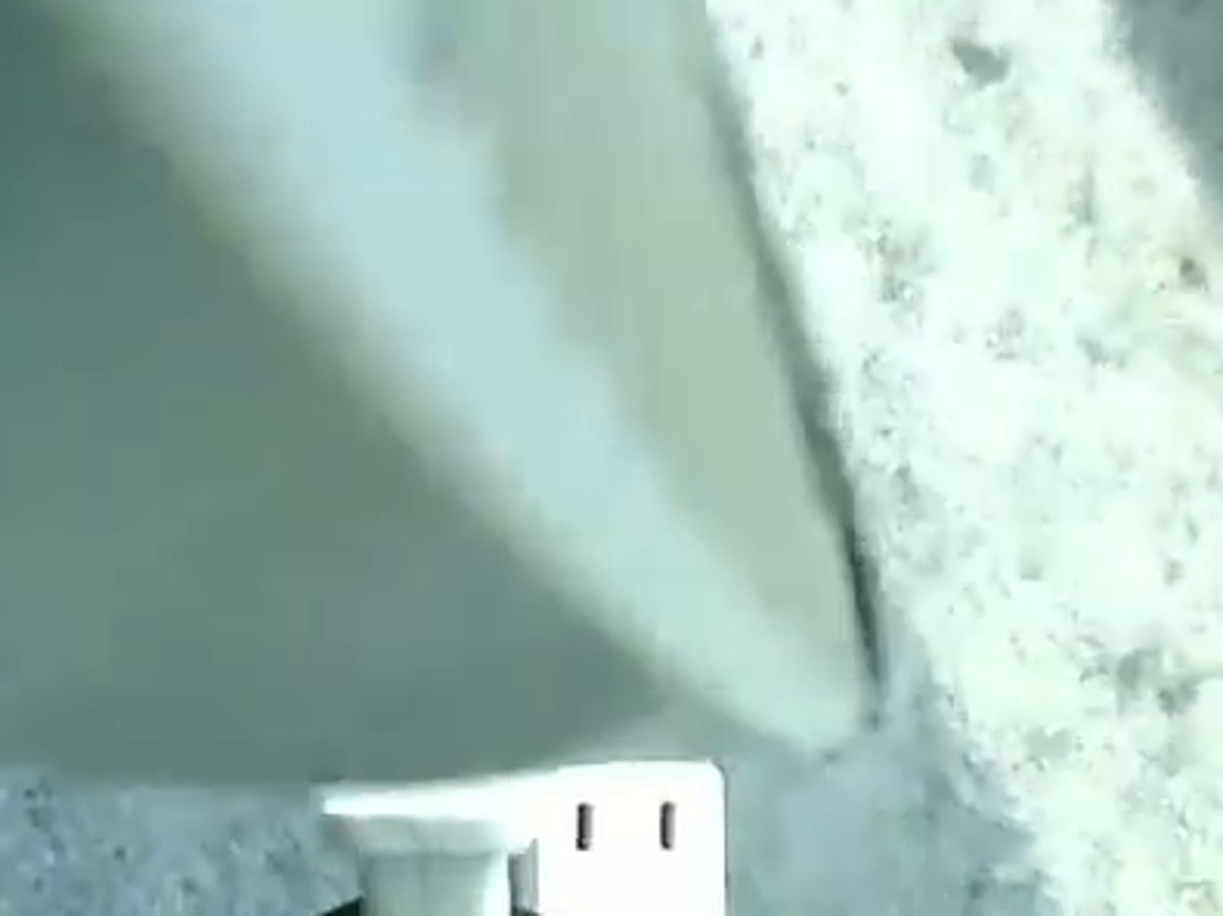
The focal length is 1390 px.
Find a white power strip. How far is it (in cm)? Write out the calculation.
Location: (626, 833)
Edges: (530, 894), (726, 894)
Span in the image = 726 − 530 = 196 px
Real span ≈ 2.9 cm
Distance = focal length × real span / span in the image = 1390 × 2.9 / 196 = 20.6 cm
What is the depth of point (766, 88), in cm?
22.1
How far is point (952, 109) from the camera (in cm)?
22.6
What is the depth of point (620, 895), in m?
0.193
